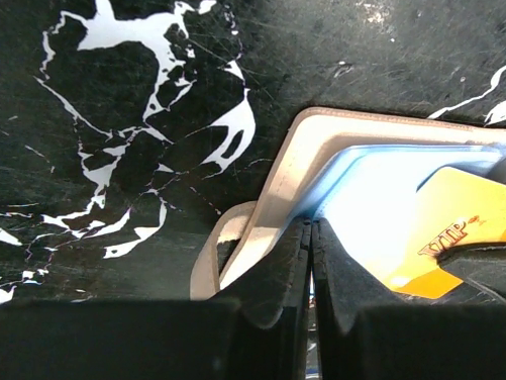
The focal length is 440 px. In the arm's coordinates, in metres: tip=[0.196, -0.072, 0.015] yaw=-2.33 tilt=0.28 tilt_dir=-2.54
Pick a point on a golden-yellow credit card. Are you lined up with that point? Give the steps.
Golden-yellow credit card: at (478, 219)
Spot straight below the gripper: (304, 209)
Gap right in the picture ≈ 0.062 m
Gap up in the picture ≈ -0.009 m
Picture right, in the arm's axes = (cos(yaw), sin(yaw)) = (cos(-2.33), sin(-2.33)) = (-0.688, -0.725)
Picture up, in the arm's axes = (-sin(yaw), cos(yaw)) = (0.725, -0.688)
Move = gap right × picture right + gap up × picture up = 0.062 × (-0.688, -0.725) + (-0.009) × (0.725, -0.688) = (-0.049, -0.039) m
New position = tip + move = (0.196, -0.072) + (-0.049, -0.039) = (0.147, -0.111) m
Distance to move = √((-0.049)² + (-0.039)²) = 0.063 m
Lined up (within 0.02 m)? 0.063 ≥ 0.02, so no
